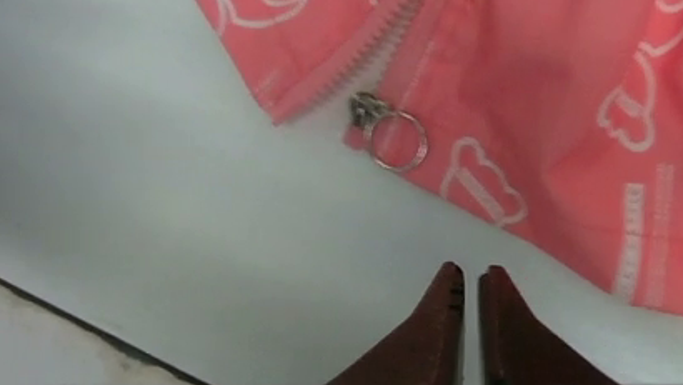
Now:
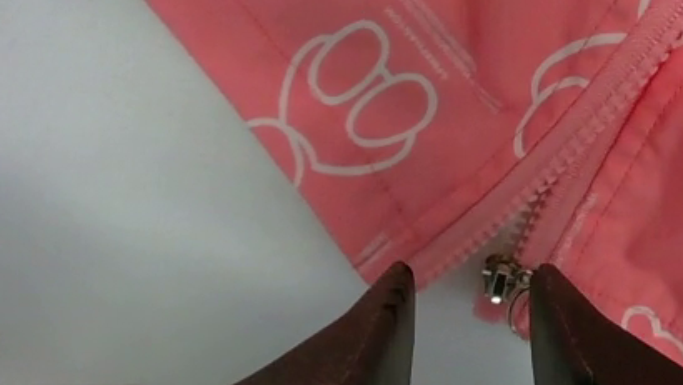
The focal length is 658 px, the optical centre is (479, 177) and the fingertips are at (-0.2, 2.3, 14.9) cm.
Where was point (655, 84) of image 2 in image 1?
out of view
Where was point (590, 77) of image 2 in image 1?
out of view
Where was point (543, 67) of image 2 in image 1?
out of view
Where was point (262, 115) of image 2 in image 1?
out of view
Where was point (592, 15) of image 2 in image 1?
out of view
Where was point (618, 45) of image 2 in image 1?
out of view
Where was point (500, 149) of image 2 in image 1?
[362, 1]
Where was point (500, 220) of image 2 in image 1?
[359, 57]
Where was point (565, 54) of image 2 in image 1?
out of view
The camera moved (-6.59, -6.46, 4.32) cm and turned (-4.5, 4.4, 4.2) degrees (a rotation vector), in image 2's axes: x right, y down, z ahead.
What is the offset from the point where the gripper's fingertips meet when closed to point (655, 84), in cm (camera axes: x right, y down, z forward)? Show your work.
Same point in image 1: out of view, so can't triangulate
Estimated depth ~ 15.5 cm
Right of the camera = (x - centre x) * depth / focal length = (655 - 479) * 15.5 / 658 = 4.1 cm
Down from the camera = (y - centre y) * depth / focal length = (84 - 177) * 15.5 / 658 = -2.2 cm
From the fingertips = (right, down, depth) - fingertips = (4.1, -2.2, 15.5) - (-0.2, 2.3, 14.9) = (4.3, -4.5, 0.6) cm
Between the fingers? no
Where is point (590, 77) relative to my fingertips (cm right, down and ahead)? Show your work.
Same point in image 1: out of view, so can't triangulate
Estimated depth ~ 15.3 cm
Right of the camera = (x - centre x) * depth / focal length = (590 - 479) * 15.3 / 658 = 2.6 cm
Down from the camera = (y - centre y) * depth / focal length = (77 - 177) * 15.3 / 658 = -2.3 cm
From the fingertips = (right, down, depth) - fingertips = (2.6, -2.3, 15.3) - (-0.2, 2.3, 14.9) = (2.8, -4.6, 0.4) cm
Between the fingers? no
